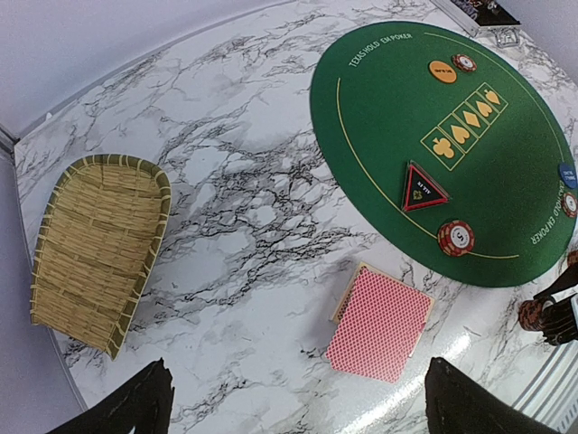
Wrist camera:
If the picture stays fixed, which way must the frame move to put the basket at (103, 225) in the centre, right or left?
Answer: left
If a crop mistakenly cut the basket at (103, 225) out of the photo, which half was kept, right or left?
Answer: right
